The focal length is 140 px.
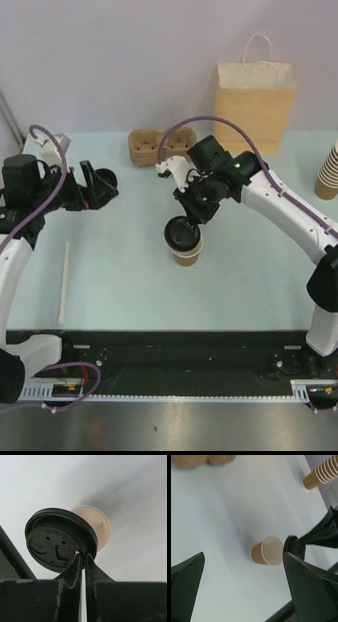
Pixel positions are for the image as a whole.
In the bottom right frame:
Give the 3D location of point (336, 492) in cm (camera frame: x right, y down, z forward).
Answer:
(11.0, -6.2, 18.9)

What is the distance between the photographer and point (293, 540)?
0.32m

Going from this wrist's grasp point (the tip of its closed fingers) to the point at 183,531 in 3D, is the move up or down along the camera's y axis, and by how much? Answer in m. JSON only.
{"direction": "up", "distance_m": 0.038}

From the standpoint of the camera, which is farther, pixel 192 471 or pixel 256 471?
pixel 256 471

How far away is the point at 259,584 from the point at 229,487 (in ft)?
1.15

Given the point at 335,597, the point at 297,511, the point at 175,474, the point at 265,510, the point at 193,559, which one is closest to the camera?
the point at 335,597

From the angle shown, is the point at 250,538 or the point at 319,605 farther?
the point at 250,538

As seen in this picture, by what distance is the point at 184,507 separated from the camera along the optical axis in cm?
37.6

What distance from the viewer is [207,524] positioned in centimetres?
40.2

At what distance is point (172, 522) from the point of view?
351 millimetres

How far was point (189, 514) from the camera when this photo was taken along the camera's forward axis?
37.9cm

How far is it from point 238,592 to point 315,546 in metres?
0.43

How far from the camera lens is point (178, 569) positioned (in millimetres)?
92

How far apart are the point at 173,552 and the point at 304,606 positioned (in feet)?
1.12

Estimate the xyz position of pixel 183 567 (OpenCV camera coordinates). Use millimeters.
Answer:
(-53, 22, 98)

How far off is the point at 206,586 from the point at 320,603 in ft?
1.13

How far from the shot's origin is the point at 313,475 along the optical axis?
25.42 inches

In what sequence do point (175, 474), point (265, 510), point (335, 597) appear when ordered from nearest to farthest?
point (335, 597), point (175, 474), point (265, 510)

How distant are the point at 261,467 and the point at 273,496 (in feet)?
0.44

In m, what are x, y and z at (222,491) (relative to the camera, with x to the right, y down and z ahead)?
(-0.109, -0.158, 0.453)

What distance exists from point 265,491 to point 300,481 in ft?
0.82

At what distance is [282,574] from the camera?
0.51 m

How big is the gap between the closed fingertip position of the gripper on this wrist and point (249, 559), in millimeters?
306

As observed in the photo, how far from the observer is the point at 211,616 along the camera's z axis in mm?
353

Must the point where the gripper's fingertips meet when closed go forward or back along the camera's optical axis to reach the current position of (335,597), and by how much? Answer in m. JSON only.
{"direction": "back", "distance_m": 0.081}

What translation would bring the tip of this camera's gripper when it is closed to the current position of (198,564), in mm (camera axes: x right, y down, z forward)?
(-42, 6, -22)
